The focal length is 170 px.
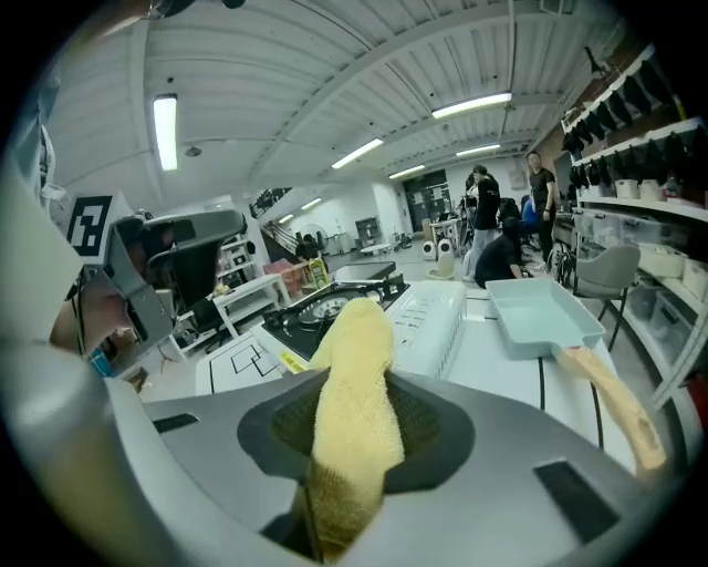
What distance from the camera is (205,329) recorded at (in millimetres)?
1838

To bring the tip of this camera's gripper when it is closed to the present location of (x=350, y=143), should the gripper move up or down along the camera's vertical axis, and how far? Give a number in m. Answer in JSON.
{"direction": "up", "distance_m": 3.181}

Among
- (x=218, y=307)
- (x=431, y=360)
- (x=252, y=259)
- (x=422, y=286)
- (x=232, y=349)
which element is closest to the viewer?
(x=431, y=360)

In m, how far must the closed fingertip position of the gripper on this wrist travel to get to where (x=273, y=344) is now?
0.18

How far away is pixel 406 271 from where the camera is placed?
127.08 inches

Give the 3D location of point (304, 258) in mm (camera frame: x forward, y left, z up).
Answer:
(3343, 1099, 570)

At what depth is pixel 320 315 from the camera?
283 millimetres

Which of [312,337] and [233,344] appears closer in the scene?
[312,337]

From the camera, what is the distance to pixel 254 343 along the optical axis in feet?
1.36

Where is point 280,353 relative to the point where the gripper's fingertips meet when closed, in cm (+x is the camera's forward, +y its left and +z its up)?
(10.2, 9.9, -3.9)

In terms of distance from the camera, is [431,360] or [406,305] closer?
[431,360]

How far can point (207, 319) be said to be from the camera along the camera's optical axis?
2.00 metres

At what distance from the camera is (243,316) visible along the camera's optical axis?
2.79m

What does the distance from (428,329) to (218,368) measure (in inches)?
19.45

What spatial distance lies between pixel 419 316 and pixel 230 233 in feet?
0.78

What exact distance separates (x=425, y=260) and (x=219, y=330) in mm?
4176

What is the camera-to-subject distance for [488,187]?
5.146ft

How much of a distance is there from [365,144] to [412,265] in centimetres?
257.3

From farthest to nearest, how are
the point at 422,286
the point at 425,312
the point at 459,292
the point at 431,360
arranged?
the point at 422,286
the point at 459,292
the point at 425,312
the point at 431,360

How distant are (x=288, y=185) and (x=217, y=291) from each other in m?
3.46

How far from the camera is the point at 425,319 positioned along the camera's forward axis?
197 millimetres

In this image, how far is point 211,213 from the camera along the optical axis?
123mm

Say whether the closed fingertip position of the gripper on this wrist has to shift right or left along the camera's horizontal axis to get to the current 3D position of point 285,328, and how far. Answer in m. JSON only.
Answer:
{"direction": "left", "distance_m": 0.119}

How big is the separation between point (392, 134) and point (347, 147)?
40.54 inches

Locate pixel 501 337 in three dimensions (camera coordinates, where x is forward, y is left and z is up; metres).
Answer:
(0.217, -0.234, -0.083)

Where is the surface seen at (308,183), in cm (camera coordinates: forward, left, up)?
(423.5, 142.2, 293.5)

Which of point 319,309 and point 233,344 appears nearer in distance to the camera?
point 319,309
